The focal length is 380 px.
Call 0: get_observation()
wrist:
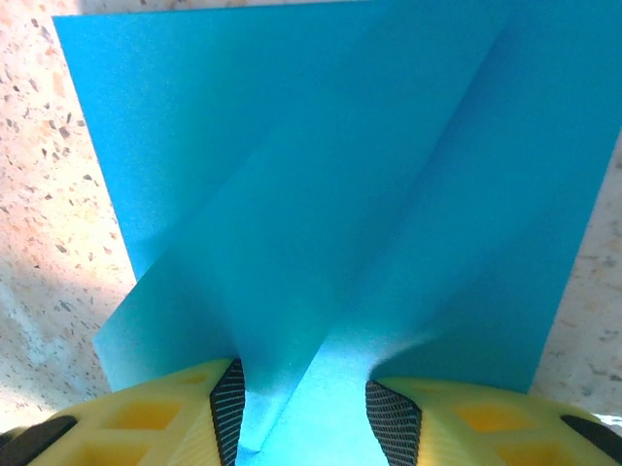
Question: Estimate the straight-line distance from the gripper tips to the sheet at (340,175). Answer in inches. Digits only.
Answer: 2.1

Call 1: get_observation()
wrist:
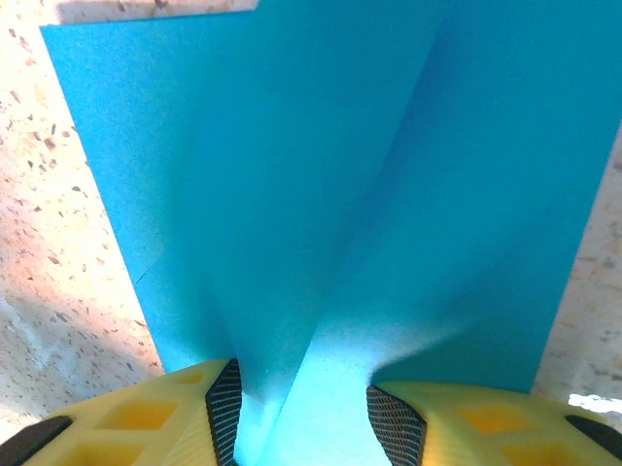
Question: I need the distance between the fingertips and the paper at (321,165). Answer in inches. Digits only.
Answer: 2.2

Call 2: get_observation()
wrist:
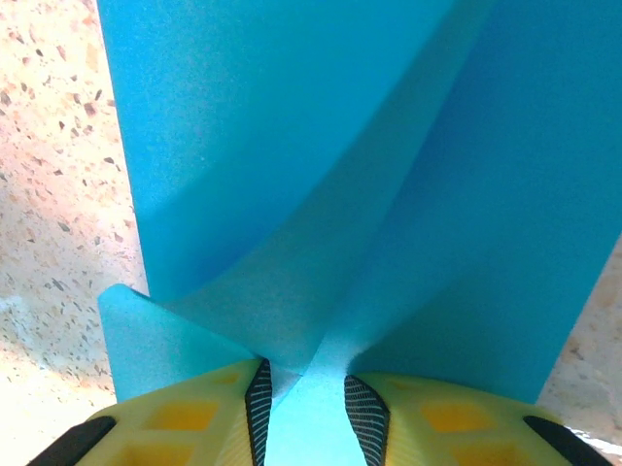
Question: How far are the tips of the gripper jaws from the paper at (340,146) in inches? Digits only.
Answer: 2.3

